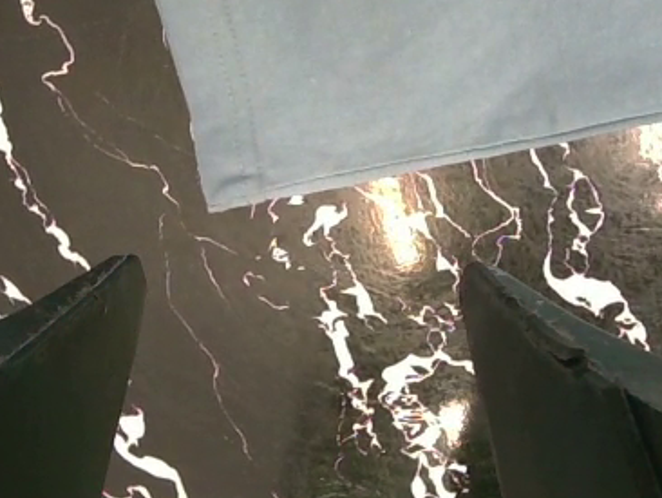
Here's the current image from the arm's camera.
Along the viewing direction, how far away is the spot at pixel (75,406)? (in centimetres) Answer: Roughly 11.0 centimetres.
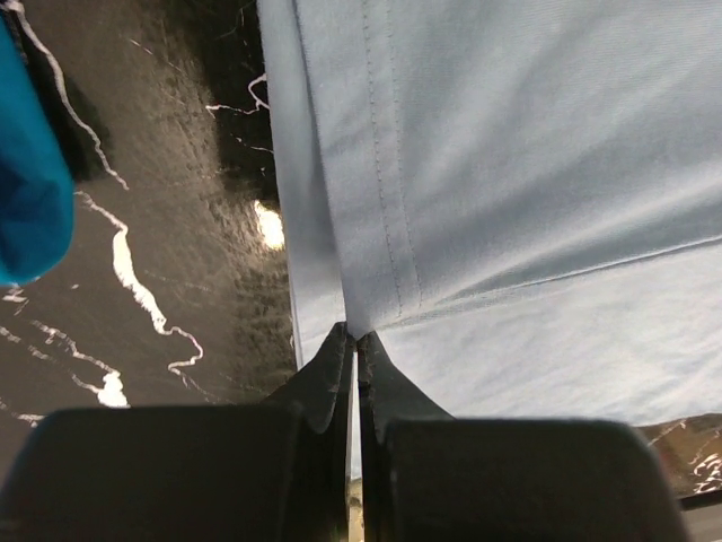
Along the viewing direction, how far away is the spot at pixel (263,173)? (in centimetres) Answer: Roughly 13.5 centimetres.
